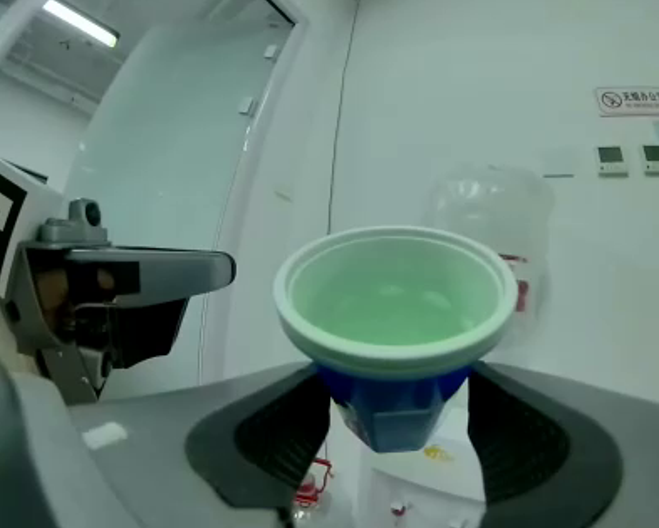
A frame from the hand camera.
how far away is pixel (304,160) from the camera in this shot
Give it in cm. Format: JSON
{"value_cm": 115.4}
Give me the depth of pixel (544,57). Give it in cm. Format: JSON
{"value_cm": 49.7}
Length of the straight line joining pixel (171,193) and pixel (544,57) in cm? Format: JSON
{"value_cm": 147.5}
depth from camera for pixel (614,332)
Give it in cm. Format: JSON
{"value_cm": 35.9}
